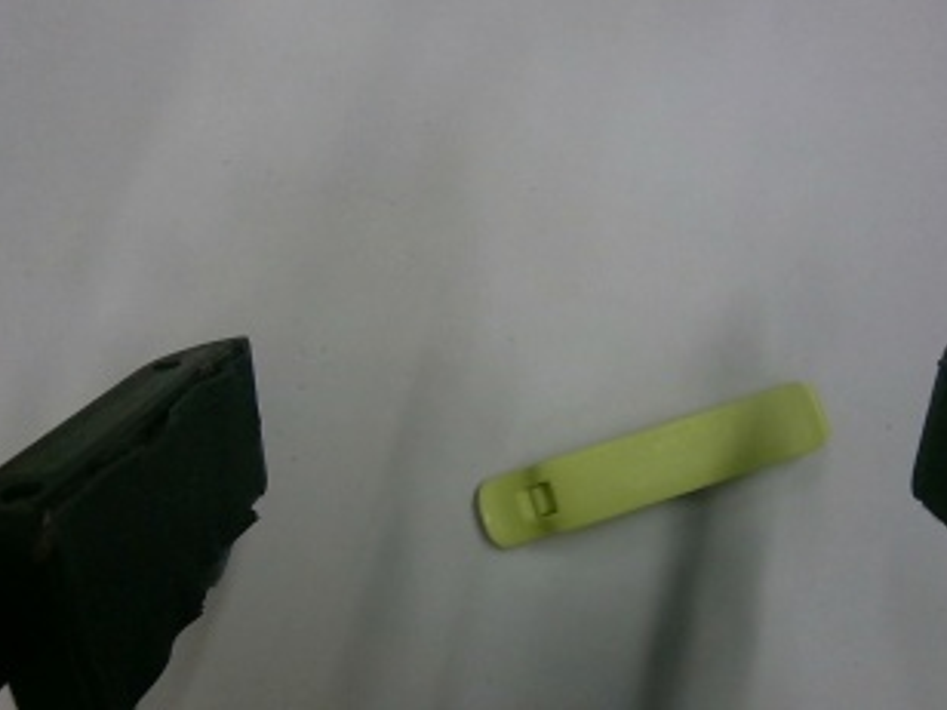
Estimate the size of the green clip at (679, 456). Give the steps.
True size ~ 6.7 cm
Endpoints: (480, 520), (823, 411)
Apparent size = sqrt((823 - 480)**2 + (520 - 411)**2) = 360 px
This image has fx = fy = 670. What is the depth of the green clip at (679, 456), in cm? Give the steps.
Depth = focal length * true size / apparent size = 670 * 6.7 / 360 = 12.5 cm
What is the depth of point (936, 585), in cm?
12.6
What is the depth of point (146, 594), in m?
0.067
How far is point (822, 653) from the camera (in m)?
0.123
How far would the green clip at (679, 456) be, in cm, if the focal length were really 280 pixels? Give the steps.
Depth = focal length * true size / apparent size = 280 * 6.7 / 360 = 5.2 cm
